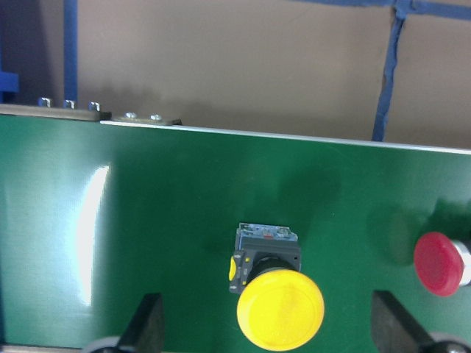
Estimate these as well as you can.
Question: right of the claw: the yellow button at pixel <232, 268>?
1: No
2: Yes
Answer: 1

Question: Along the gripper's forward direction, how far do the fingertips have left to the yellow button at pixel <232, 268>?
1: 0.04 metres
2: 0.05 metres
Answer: 1

